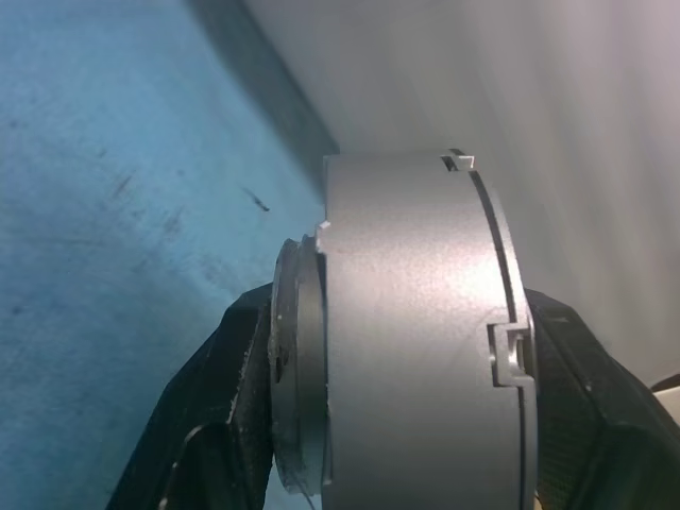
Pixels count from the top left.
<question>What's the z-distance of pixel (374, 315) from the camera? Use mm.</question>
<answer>65 millimeters</answer>
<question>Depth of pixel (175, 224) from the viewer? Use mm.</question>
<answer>205 millimeters</answer>
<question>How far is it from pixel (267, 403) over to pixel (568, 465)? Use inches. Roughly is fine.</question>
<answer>2 inches</answer>
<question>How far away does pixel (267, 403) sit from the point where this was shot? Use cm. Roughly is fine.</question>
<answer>8 centimeters</answer>
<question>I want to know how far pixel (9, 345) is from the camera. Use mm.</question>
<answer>111 millimeters</answer>
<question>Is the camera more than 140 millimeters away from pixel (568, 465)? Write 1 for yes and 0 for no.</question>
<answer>0</answer>
